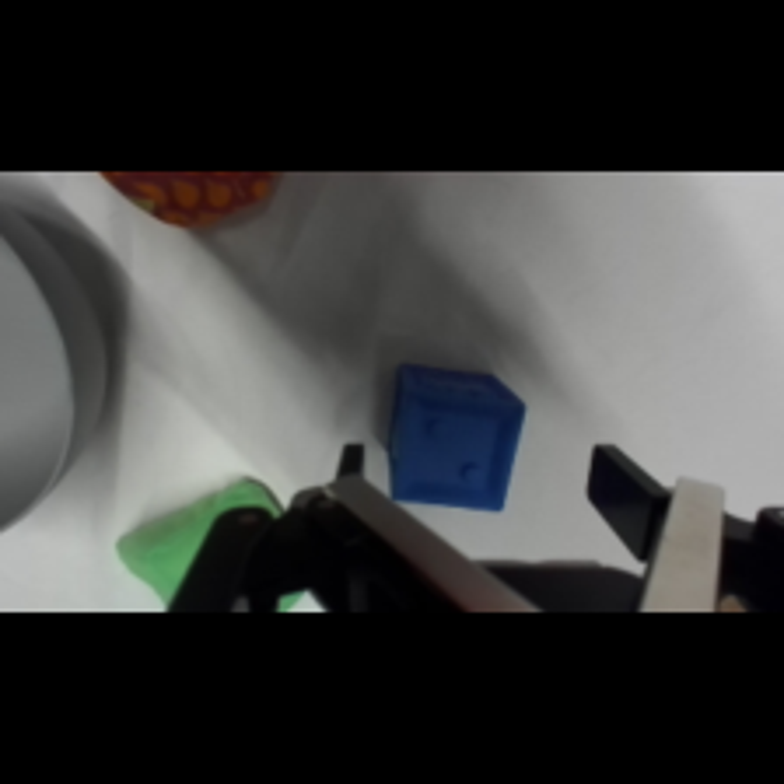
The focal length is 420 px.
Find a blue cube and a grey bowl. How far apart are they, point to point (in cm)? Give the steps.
Blue cube: pixel (456, 435), depth ≈ 19.4 cm
Grey bowl: pixel (50, 313), depth ≈ 16.0 cm
Offset across the image ≈ 16.6 cm
Depth offset = 19.4 − 16.0 = 3.4 cm
Total distance = √(offset across the image² + depth offset²) = √(16.6² + 3.4²) = 16.9 cm
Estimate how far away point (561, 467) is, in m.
0.253
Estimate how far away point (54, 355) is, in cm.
22.2
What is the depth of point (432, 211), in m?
0.208
